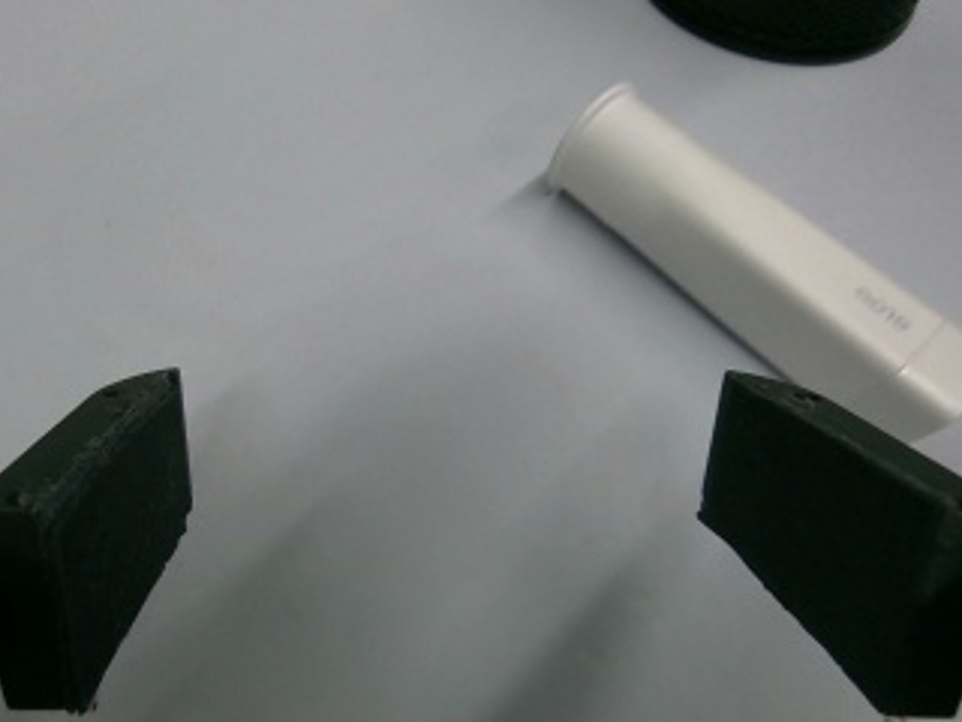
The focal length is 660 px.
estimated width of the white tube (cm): 2.4
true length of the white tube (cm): 8.9
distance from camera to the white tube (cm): 11.9
